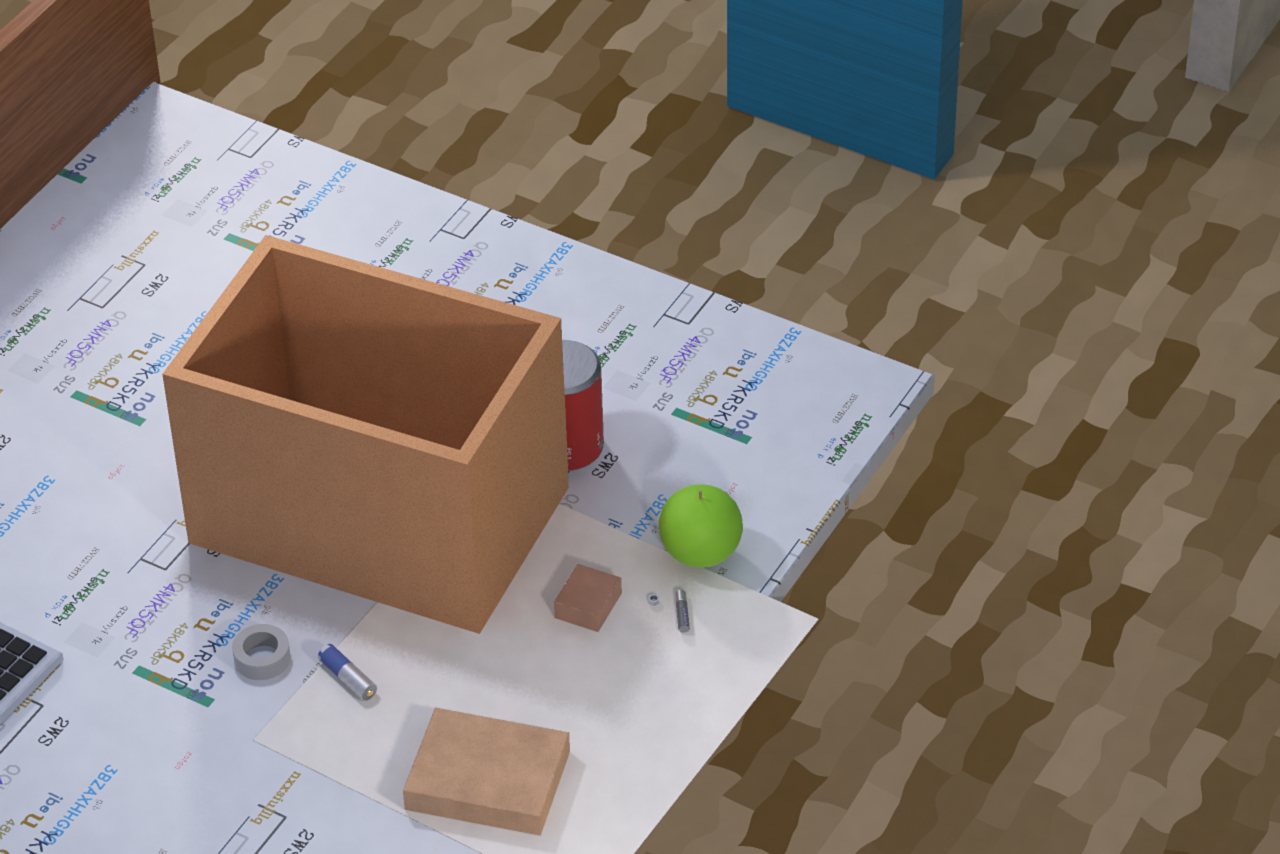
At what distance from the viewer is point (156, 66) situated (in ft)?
12.562

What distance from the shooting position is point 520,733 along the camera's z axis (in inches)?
123.81

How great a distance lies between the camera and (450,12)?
16.527 feet

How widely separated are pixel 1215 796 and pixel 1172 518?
430mm

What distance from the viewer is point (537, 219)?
4725 millimetres

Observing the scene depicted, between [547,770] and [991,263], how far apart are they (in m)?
1.703

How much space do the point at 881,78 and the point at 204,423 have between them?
5.562 feet

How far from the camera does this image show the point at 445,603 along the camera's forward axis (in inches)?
128.16

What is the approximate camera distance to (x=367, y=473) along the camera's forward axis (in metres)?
3.174

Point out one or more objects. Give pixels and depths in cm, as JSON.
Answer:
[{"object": "block", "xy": [588, 597], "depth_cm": 326.4}]

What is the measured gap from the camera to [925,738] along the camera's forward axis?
13.401ft

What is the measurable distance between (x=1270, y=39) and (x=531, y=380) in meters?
2.064

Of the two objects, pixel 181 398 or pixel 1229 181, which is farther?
pixel 1229 181

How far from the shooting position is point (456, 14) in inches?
198.19

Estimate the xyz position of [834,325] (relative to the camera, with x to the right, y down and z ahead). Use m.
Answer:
(0.248, -0.129, 4.571)

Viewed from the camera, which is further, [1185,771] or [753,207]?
[753,207]

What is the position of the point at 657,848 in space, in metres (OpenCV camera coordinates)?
(0.019, 0.467, 3.979)

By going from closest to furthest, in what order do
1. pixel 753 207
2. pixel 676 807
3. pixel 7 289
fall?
pixel 7 289 → pixel 676 807 → pixel 753 207
